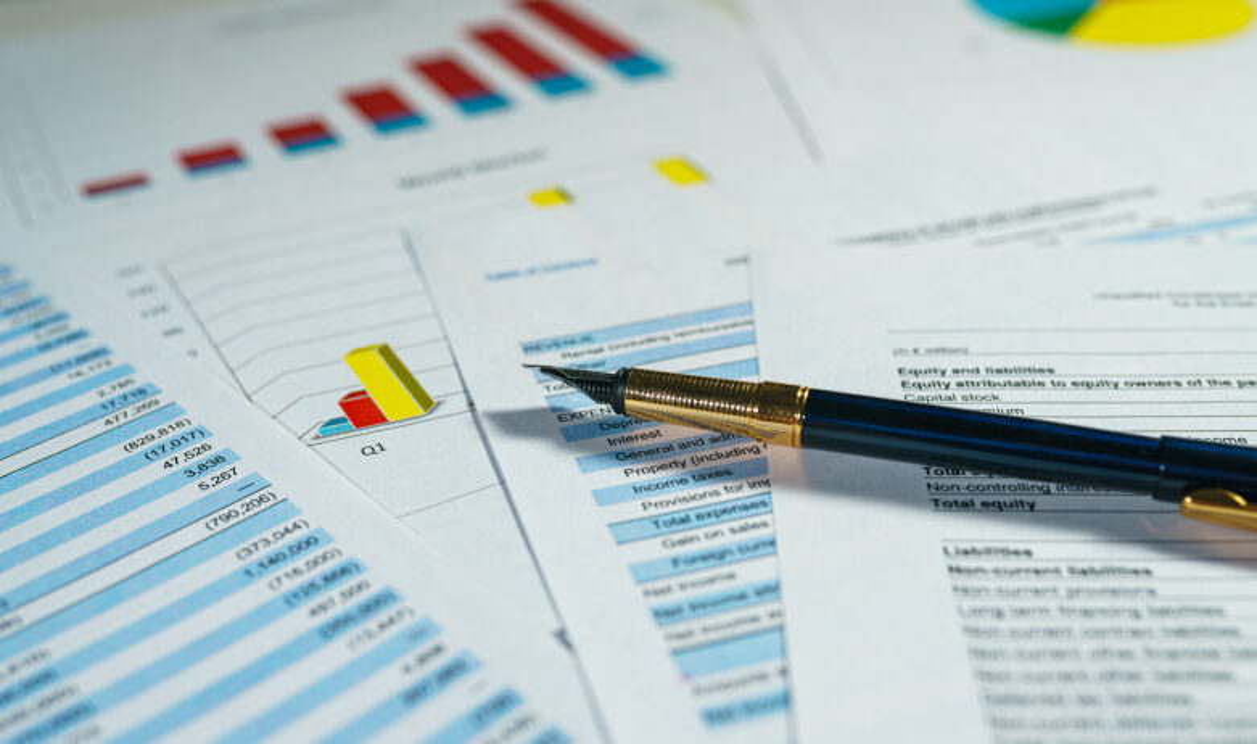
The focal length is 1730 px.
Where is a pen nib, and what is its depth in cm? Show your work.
Location: (585, 382)
Opposite edges: (525, 364), (615, 393)
Apparent size = sqrt((615 - 525)^2 + (393 - 364)^2) = 95 px
True size: about 1.6 cm
Depth = focal length * true size / apparent size = 1730 * 1.6 / 95 = 29.1 cm
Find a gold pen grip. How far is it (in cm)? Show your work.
Location: (718, 405)
Opposite edges: (625, 390), (802, 416)
Apparent size = sqrt((802 - 625)^2 + (416 - 390)^2) = 179 px
True size: about 3.0 cm
Depth = focal length * true size / apparent size = 1730 * 3.0 / 179 = 29.0 cm
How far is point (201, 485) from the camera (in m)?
0.296
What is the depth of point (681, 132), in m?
0.392
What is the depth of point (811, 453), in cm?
29.5
